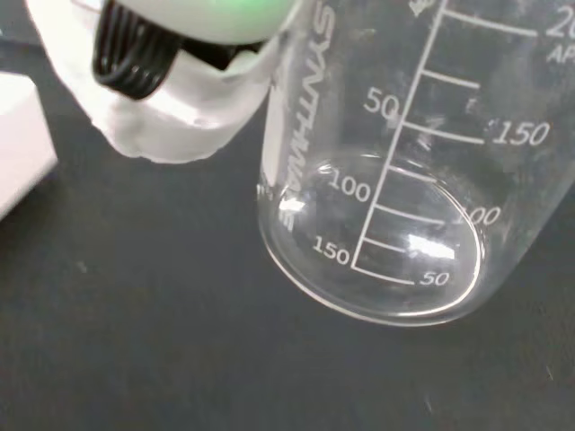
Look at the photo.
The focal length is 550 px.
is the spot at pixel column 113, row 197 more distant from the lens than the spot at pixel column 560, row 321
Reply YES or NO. YES.
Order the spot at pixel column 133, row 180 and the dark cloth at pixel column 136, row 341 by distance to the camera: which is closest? The dark cloth at pixel column 136, row 341.
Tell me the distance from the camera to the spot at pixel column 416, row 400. 22.1 centimetres.
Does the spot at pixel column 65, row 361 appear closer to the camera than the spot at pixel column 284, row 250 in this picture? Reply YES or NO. YES.
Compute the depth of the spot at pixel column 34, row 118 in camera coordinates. 28.3 centimetres.
